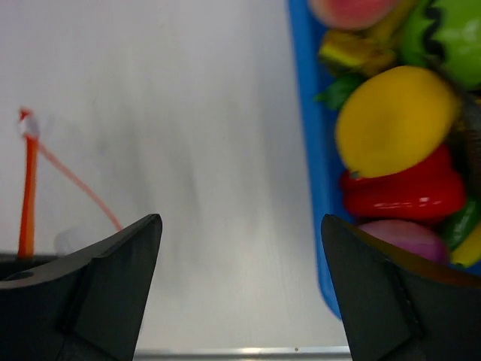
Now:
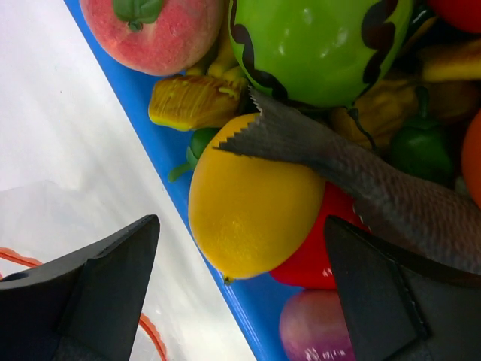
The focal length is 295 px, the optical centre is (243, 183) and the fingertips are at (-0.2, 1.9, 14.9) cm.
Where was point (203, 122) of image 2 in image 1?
[366, 64]
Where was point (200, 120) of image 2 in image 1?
[367, 62]
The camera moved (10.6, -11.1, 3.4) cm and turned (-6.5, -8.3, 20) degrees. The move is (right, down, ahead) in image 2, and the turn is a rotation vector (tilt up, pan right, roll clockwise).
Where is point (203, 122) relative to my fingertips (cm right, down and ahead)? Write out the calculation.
Same point in image 1: (366, 64)
Lens distortion: small
Corrected for the turn = (366, 64) rotated by (6.5, 8.3, -20) degrees = (366, -35)
Parallax in x = 366 - 203 = 163 px
Pixels from centre = 366 - 243 = 123 px
Depth = (focal length × move right - pixels from centre × move ahead) / parallax = (295 × 10.6 - 123 × 3.4) / 163 = (3127 - 418.2) / 163 = 2708.8 / 163 = 16.6 cm
Right of the camera = (x - centre x) × depth / focal length = (203 - 243) × 16.6 / 295 = -2.3 cm
Down from the camera = (y - centre y) × depth / focal length = (122 - 183) × 16.6 / 295 = -3.4 cm
From the fingertips = (right, down, depth) - fingertips = (-2.3, -3.4, 16.6) - (-0.2, 1.9, 14.9) = (-2.1, -5.3, 1.7) cm
Between the fingers? no
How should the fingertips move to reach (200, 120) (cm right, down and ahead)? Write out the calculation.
Same point in image 1: (367, 62)
Lens distortion: small
Corrected for the turn = (367, 62) rotated by (6.5, 8.3, -20) degrees = (367, -37)
Parallax in x = 367 - 200 = 167 px
Pixels from centre = 367 - 243 = 124 px
Depth = (focal length × move right - pixels from centre × move ahead) / parallax = (295 × 10.6 - 124 × 3.4) / 167 = (3127 - 421.6) / 167 = 2705.4 / 167 = 16.2 cm
Right of the camera = (x - centre x) × depth / focal length = (200 - 243) × 16.2 / 295 = -2.4 cm
Down from the camera = (y - centre y) × depth / focal length = (120 - 183) × 16.2 / 295 = -3.5 cm
From the fingertips = (right, down, depth) - fingertips = (-2.4, -3.5, 16.2) - (-0.2, 1.9, 14.9) = (-2.2, -5.4, 1.3) cm
Between the fingers? no
